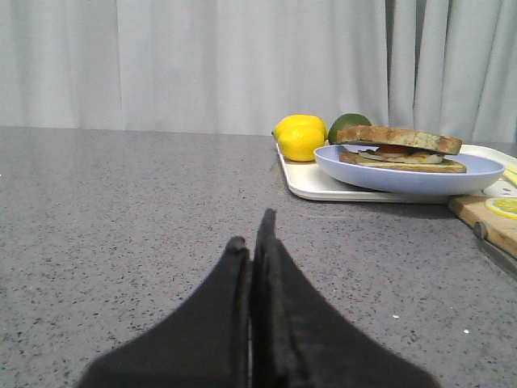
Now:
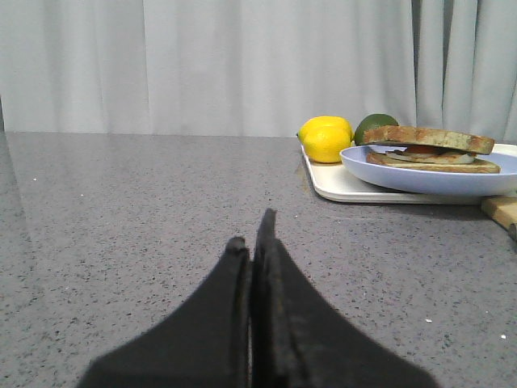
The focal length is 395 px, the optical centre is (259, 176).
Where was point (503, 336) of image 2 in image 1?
[466, 331]
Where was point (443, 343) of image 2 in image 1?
[409, 339]
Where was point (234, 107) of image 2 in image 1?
[209, 104]
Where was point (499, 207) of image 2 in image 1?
[465, 206]
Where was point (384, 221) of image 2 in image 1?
[355, 220]
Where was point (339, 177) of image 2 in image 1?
[313, 176]
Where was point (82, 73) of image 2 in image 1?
[52, 65]
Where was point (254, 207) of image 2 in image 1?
[228, 205]
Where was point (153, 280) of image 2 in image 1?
[121, 279]
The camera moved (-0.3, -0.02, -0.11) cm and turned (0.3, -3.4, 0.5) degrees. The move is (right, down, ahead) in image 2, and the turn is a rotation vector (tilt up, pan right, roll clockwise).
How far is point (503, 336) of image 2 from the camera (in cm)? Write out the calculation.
Match in image 1: (466, 331)
Lens distortion: small
Without the rotation = (466, 331) rotated by (-0.3, 3.4, -0.5) degrees = (499, 337)
Parallax in x = 499 − 503 = -4 px, too small to triangulate
Depth by eye ≈ 24.8 cm
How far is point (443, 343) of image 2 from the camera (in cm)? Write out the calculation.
Match in image 1: (409, 339)
Lens distortion: small
Without the rotation = (409, 339) rotated by (-0.3, 3.4, -0.5) degrees = (438, 344)
Parallax in x = 438 − 443 = -5 px, too small to triangulate
Depth by eye ≈ 24.1 cm
